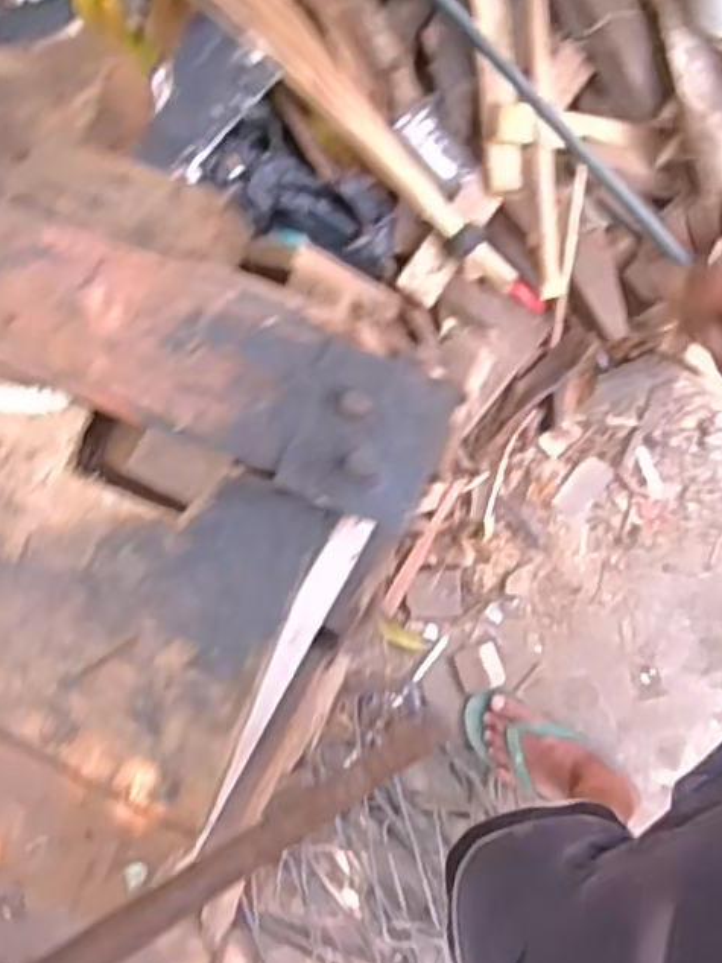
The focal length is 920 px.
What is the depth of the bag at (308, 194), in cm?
104.0
